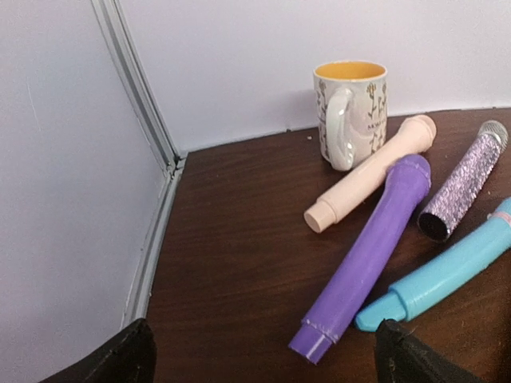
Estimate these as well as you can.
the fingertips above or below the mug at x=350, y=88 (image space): Below.
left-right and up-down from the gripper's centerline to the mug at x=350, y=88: Right: 9 cm, up: 9 cm.
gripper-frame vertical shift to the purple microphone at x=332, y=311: Down: 6 cm.
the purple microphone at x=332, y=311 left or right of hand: Right.
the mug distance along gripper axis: 21 cm.
